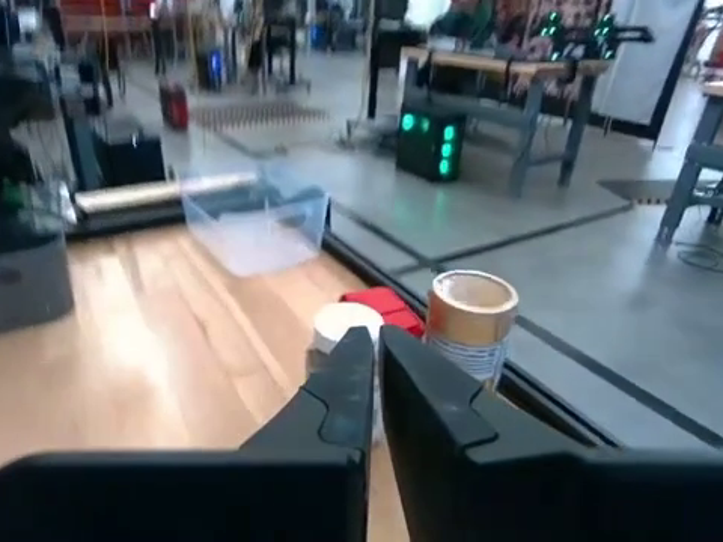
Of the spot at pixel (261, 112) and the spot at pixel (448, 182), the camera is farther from the spot at pixel (261, 112).
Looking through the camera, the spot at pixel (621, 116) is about 5.02 m away.
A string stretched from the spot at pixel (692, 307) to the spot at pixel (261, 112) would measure 4.02 m.
